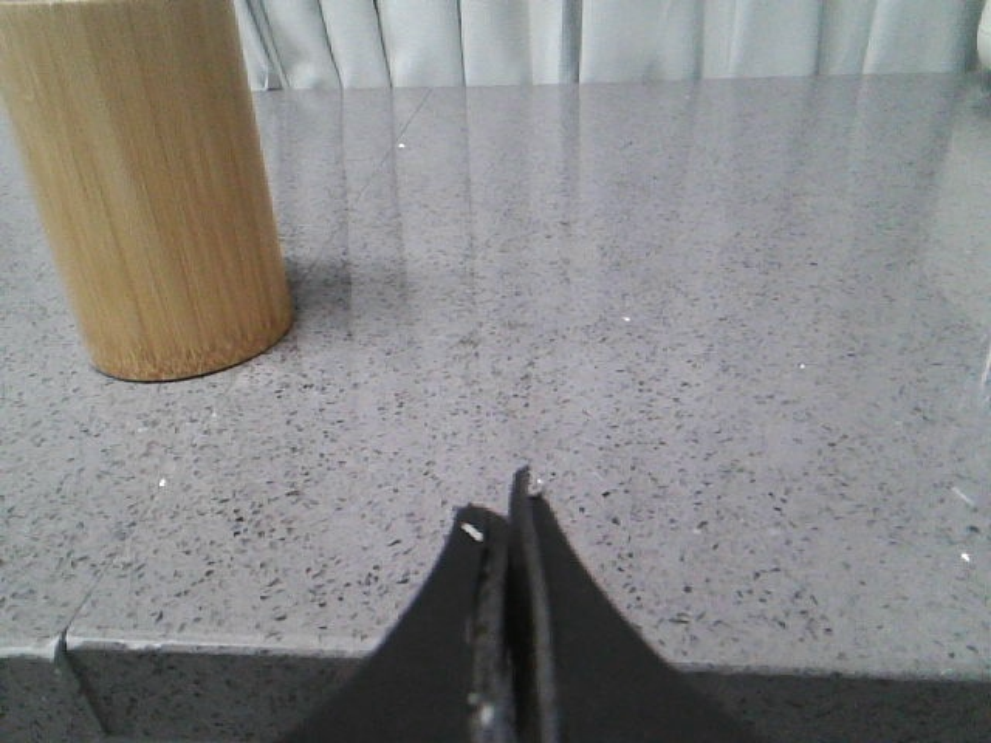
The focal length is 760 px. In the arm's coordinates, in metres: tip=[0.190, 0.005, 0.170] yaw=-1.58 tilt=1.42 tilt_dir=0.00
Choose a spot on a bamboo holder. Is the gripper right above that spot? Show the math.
Bamboo holder: pixel (155, 180)
Going straight down, the gripper lands: below the picture
Offset right in the picture ≈ -0.111 m
Offset up in the picture ≈ 0.159 m
Picture right, in the arm's axes = (cos(yaw), sin(yaw)) = (cos(-1.58), sin(-1.58)) = (-0.009, -1.000)
Picture up, in the arm's axes = (-sin(yaw), cos(yaw)) = (1.000, -0.009)
Move = offset right × picture right + offset up × picture up = -0.111 × (-0.009, -1.000) + 0.159 × (1.000, -0.009) = (0.160, 0.110) m
New position = tip + move = (0.190, 0.005) + (0.160, 0.110) = (0.350, 0.115) m
Distance to move = √(0.160² + 0.110²) = 0.194 m
Lined up (within 0.02 m)? 0.194 ≥ 0.02, so no
